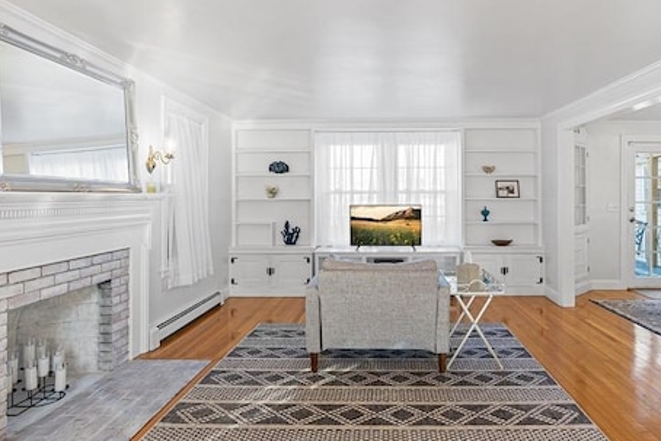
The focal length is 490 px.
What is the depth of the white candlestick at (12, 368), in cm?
305.3
